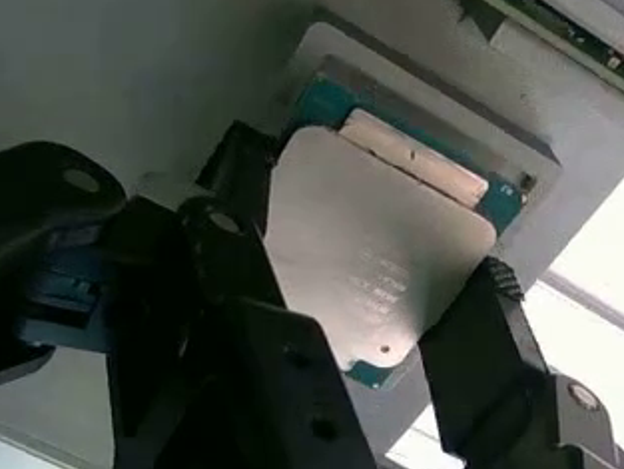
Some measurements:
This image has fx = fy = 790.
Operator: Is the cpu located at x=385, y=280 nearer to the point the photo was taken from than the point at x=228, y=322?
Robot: No
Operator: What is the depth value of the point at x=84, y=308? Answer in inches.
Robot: 4.2 inches
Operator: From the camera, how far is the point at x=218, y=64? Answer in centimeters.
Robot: 16.0 centimeters
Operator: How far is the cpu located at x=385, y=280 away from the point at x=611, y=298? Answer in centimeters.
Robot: 7.0 centimeters
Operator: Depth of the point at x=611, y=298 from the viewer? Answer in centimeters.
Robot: 19.0 centimeters
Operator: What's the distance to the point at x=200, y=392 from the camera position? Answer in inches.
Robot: 3.6 inches
